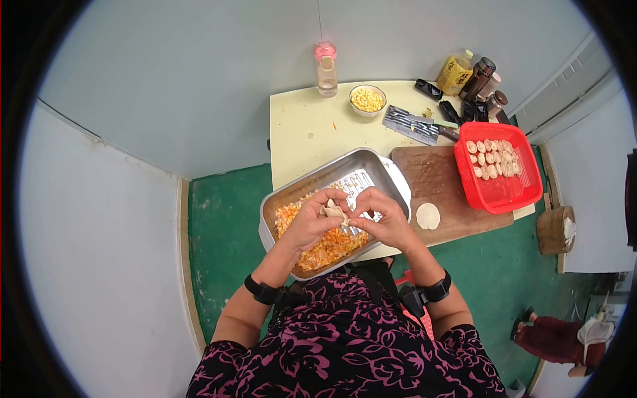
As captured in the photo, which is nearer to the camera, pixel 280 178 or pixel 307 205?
pixel 307 205

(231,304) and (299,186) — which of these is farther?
(299,186)

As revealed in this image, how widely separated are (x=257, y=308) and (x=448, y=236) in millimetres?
514

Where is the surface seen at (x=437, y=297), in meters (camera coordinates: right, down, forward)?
(0.187, 0.171, 0.297)

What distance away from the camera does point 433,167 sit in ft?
1.804

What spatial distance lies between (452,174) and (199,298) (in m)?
1.687

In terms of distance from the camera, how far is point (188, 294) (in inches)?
42.15

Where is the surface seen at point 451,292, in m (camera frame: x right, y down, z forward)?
(0.217, 0.167, 0.295)

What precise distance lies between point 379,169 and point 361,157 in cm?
6.1

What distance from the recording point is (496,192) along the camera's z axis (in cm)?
51.8

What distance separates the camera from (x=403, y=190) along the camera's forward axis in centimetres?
50.0

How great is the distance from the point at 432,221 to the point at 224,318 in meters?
0.546

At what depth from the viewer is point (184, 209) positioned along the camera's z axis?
3.845 ft

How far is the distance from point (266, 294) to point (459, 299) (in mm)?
346

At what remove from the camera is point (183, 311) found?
0.972 meters

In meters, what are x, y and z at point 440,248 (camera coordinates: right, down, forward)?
(0.734, 0.323, 1.213)

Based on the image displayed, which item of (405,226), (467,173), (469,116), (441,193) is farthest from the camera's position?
(469,116)

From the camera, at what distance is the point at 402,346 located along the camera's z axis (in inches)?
7.23

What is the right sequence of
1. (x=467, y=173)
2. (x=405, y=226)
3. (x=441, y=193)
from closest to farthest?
(x=405, y=226), (x=467, y=173), (x=441, y=193)

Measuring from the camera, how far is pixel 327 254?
1.664 ft

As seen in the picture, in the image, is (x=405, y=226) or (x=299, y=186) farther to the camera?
(x=299, y=186)

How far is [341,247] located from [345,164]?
0.224m

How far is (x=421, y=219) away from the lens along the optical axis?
521 mm
